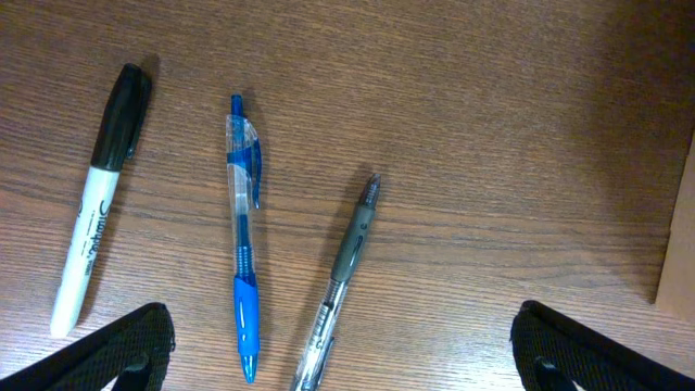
Query: Should the jaws be shifted right to match up with the black marker at [101, 201]? Answer yes or no.
Result: no
Query: Should the hand be moved left or right to match up with the blue pen at [244, 239]?
Result: left
Query: From where this photo was taken, how far away is the grey pen at [342, 273]? Roughly is fine.
Result: approximately 177 millimeters
Query: How deep is the black marker at [101, 201] relative to the fingertips, in the gripper's pointing direction? Roughly is fine.
Result: approximately 74 millimeters
Query: Report the depth value at the blue pen at [244, 239]. Roughly is fine.
Result: approximately 173 millimeters
